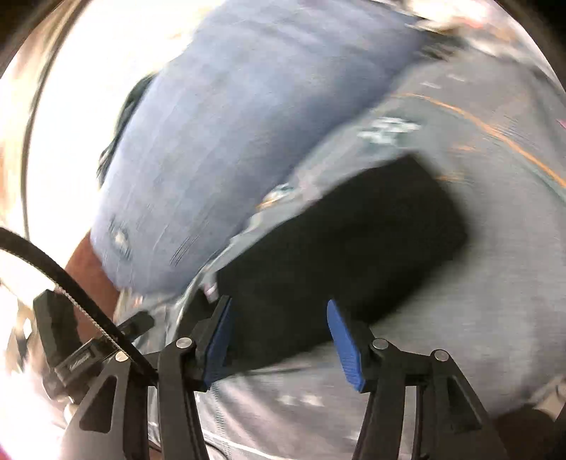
spatial distance the surface at x=155, y=145 to the surface at x=326, y=60:
16.9 in
the surface at x=184, y=368 observed depth:
2.6 in
the surface at x=255, y=227 → the surface at x=400, y=305 length:
12.2 in
the surface at x=155, y=145 camera distance:
17.1 in
the surface at x=252, y=204 / the surface at x=235, y=171 distance:
3.4 in
measured depth of the surface at x=400, y=305:
5.6 in
lens-to-surface at x=326, y=60 distance:
12.0 in
the surface at x=255, y=227 camera range:
16.2 in
